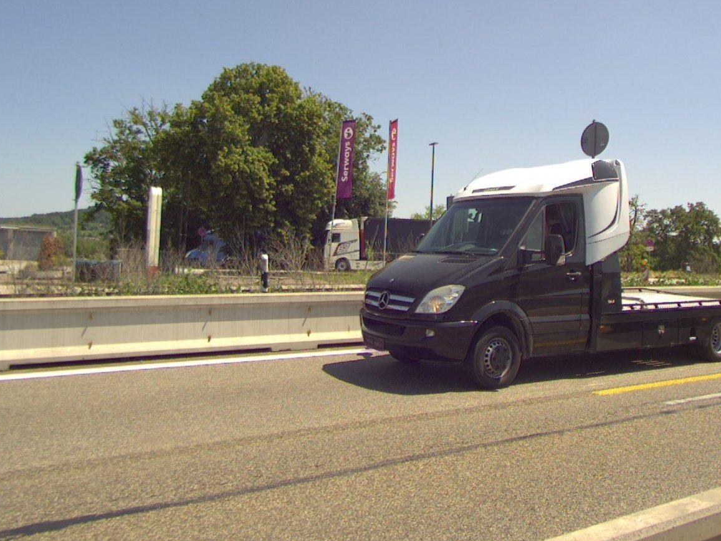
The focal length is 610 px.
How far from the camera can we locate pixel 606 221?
304 inches

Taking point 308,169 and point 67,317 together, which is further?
point 308,169

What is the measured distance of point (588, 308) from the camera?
7.58 meters

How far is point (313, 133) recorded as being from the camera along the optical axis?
3151 cm

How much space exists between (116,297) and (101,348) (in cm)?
63

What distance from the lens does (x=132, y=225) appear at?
48282 millimetres

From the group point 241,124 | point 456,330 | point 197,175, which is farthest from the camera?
point 197,175

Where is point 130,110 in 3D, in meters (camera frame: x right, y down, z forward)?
(-18.05, -12.16, 48.24)

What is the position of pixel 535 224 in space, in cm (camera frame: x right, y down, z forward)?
(253, -65, 877)

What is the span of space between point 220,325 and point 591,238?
510 centimetres

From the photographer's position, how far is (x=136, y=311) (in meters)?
8.08

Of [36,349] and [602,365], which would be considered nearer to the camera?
[36,349]

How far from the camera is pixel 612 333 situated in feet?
25.9

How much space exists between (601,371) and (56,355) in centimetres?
670

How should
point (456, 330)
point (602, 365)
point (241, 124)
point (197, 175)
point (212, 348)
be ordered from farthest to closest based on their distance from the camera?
1. point (197, 175)
2. point (241, 124)
3. point (212, 348)
4. point (602, 365)
5. point (456, 330)

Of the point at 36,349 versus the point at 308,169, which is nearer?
the point at 36,349

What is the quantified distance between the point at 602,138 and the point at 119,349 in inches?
429

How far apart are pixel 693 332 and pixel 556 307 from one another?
2.90 m

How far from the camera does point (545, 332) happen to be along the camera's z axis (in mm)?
7256

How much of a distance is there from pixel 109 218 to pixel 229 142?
23.4 m

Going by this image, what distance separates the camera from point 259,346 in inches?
353

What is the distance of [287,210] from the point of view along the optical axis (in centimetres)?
3191

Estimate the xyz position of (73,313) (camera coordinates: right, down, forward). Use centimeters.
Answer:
(-356, 51, 774)
